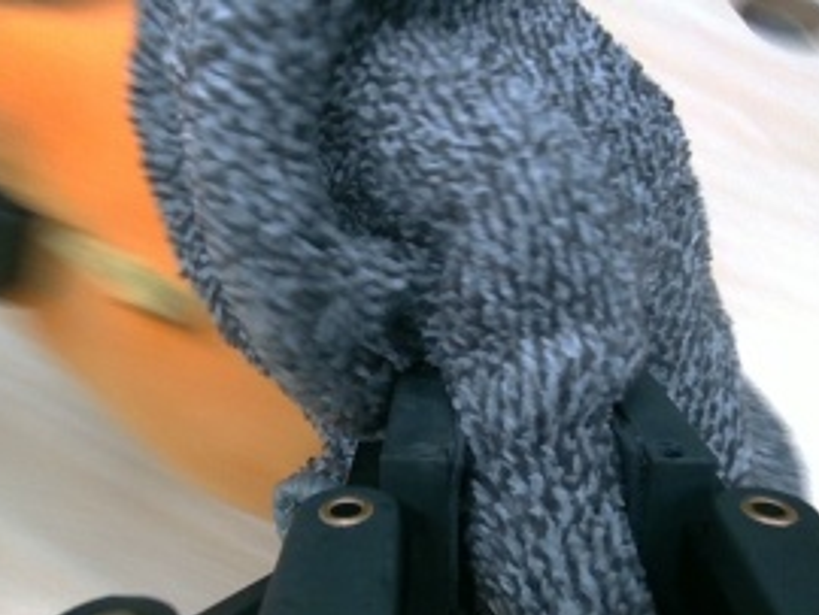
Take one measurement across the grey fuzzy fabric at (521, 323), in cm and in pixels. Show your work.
True span ≈ 6.2 cm
Opposite edges: (298, 401), (708, 260)
Span in the image = √((708 − 298)² + (401 − 260)²) = 434 px
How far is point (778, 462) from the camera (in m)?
0.10
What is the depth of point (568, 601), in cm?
7.1
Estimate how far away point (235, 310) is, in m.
0.08
